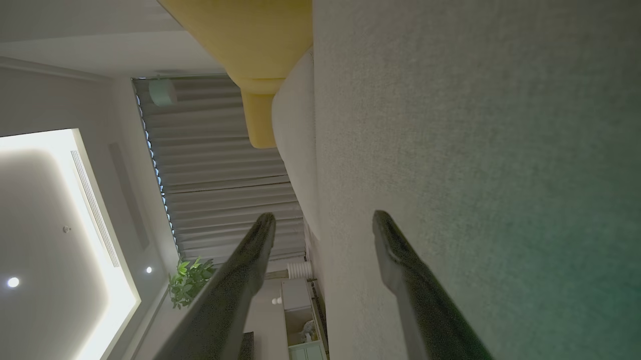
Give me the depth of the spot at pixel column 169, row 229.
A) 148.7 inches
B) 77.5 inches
A

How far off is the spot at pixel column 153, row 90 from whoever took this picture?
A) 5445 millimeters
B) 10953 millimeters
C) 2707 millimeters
C

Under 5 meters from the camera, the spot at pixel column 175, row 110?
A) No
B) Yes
B

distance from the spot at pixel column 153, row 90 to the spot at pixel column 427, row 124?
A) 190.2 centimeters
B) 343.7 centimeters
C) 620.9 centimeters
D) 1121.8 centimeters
B

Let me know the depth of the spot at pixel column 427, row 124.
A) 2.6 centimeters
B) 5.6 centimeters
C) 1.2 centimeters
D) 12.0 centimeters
D

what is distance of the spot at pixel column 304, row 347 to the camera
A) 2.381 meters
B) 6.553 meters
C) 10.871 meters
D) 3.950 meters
A

